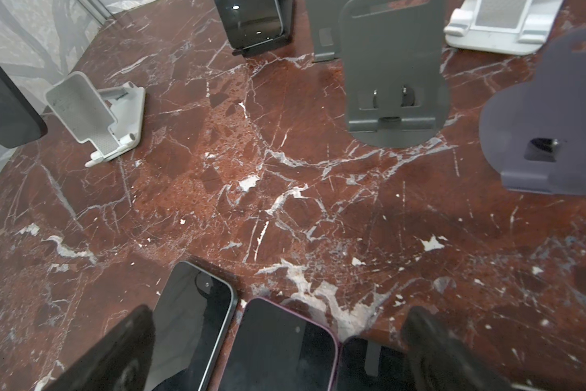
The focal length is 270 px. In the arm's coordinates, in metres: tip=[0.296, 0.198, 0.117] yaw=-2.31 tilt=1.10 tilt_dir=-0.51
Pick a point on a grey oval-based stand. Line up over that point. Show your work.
Grey oval-based stand: at (576, 130)
Where the gripper would land: (340, 334)
Gap right in the picture ≈ 0.139 m
Gap up in the picture ≈ 0.076 m
Picture right, in the arm's axes = (cos(yaw), sin(yaw)) = (cos(-2.31), sin(-2.31)) = (-0.674, -0.739)
Picture up, in the arm's axes = (-sin(yaw), cos(yaw)) = (0.739, -0.674)
Move = gap right × picture right + gap up × picture up = 0.139 × (-0.674, -0.739) + 0.076 × (0.739, -0.674) = (-0.038, -0.154) m
Target = tip + move = (0.296, 0.198) + (-0.038, -0.154) = (0.258, 0.044) m
Length of the move = √((-0.038)² + (-0.154)²) = 0.159 m
Lined up already (within 0.02 m)? 0.159 ≥ 0.02, so no
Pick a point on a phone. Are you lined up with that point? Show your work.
Phone: at (281, 363)
Where the gripper would land: (340, 334)
Gap right in the picture ≈ -0.038 m
Gap up in the picture ≈ -0.015 m
Picture right, in the arm's axes = (cos(yaw), sin(yaw)) = (cos(-2.31), sin(-2.31)) = (-0.674, -0.739)
Picture up, in the arm's axes = (-sin(yaw), cos(yaw)) = (0.739, -0.674)
Move = gap right × picture right + gap up × picture up = -0.038 × (-0.674, -0.739) + (-0.015) × (0.739, -0.674) = (0.015, 0.038) m
Target = tip + move = (0.296, 0.198) + (0.015, 0.038) = (0.311, 0.236) m
Length of the move = √(0.015² + 0.038²) = 0.041 m
Lined up (within 0.02 m)? 0.041 ≥ 0.02, so no
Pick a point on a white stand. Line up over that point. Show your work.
White stand: at (96, 123)
Where the gripper would land: (340, 334)
Gap right in the picture ≈ -0.264 m
Gap up in the picture ≈ 0.217 m
Picture right, in the arm's axes = (cos(yaw), sin(yaw)) = (cos(-2.31), sin(-2.31)) = (-0.674, -0.739)
Picture up, in the arm's axes = (-sin(yaw), cos(yaw)) = (0.739, -0.674)
Move = gap right × picture right + gap up × picture up = -0.264 × (-0.674, -0.739) + 0.217 × (0.739, -0.674) = (0.338, 0.049) m
Target = tip + move = (0.296, 0.198) + (0.338, 0.049) = (0.634, 0.247) m
Length of the move = √(0.338² + 0.049²) = 0.342 m
Lined up already (within 0.02 m)? 0.342 ≥ 0.02, so no
